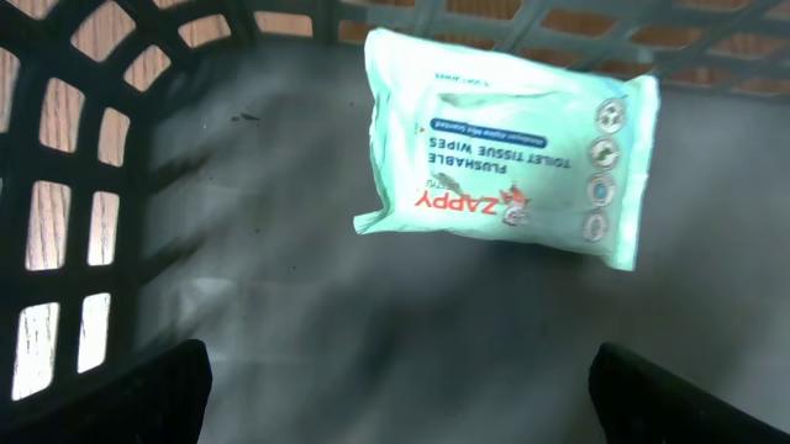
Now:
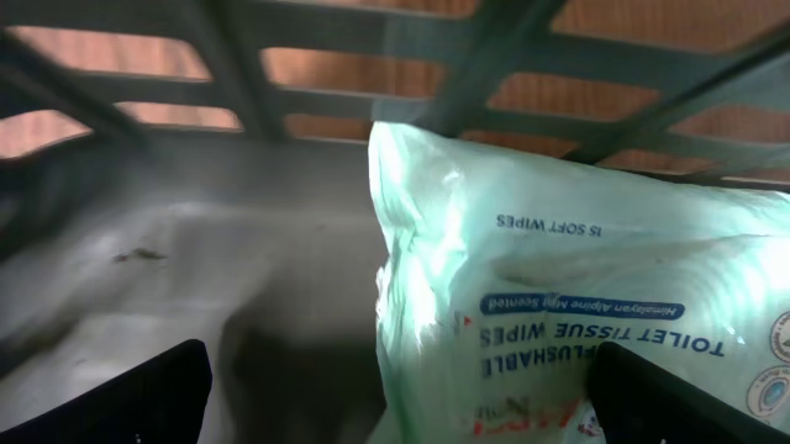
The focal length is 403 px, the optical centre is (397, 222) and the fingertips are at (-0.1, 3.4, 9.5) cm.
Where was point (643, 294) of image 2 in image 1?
[521, 127]
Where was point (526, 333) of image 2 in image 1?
[460, 147]
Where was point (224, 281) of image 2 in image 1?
[292, 135]
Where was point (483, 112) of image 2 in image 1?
[439, 17]
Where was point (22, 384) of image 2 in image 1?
[180, 189]
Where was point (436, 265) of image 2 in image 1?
[402, 98]
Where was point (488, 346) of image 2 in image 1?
[434, 147]
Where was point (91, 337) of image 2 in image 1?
[216, 165]
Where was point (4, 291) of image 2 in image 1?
[170, 135]
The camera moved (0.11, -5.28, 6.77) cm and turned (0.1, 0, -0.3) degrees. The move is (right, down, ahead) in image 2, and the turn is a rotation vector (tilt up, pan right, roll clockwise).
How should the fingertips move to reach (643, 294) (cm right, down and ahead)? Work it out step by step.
Same point in image 1: (521, 127)
Lens distortion: small
Corrected for the turn = (521, 127) rotated by (-0.1, 0, 0.3) degrees = (521, 128)
Shift in y = 128 - 294 = -166 px
Pixels from centre = 128 - 222 = -94 px
Depth = (focal length · move down - pixels from centre · move ahead) / shift = (403 · (-5.28) - (-94) · 6.77) / (-166) = (-2127.84 - (-636.38)) / (-166) = -1491.46 / (-166) = 9.0 cm
Right of the camera = (x - centre x) · depth / focal length = (643 - 397) · 9.0 / 403 = 5.5 cm
Down from the camera = (y - centre y) · depth / focal length = (294 - 222) · 9.0 / 403 = 1.6 cm
From the fingertips = (right, down, depth) - fingertips = (5.5, 1.6, 9.0) - (-0.1, 3.4, 9.5) = (5.6, -1.8, -0.5) cm
Would the fingertips close on that exact spot? no
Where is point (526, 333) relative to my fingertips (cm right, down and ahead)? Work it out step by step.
Same point in image 1: (460, 147)
Lens distortion: small
Corrected for the turn = (460, 147) rotated by (-0.1, 0, 0.3) degrees = (460, 148)
Shift in y = 148 - 333 = -185 px
Pixels from centre = 148 - 222 = -74 px
Depth = (focal length · move down - pixels from centre · move ahead) / shift = (403 · (-5.28) - (-74) · 6.77) / (-185) = (-2127.84 - (-500.98)) / (-185) = -1626.86 / (-185) = 8.8 cm
Right of the camera = (x - centre x) · depth / focal length = (526 - 397) · 8.8 / 403 = 2.8 cm
Down from the camera = (y - centre y) · depth / focal length = (333 - 222) · 8.8 / 403 = 2.4 cm
From the fingertips = (right, down, depth) - fingertips = (2.8, 2.4, 8.8) - (-0.1, 3.4, 9.5) = (2.9, -1.0, -0.7) cm
Would the fingertips close on that exact spot? maybe
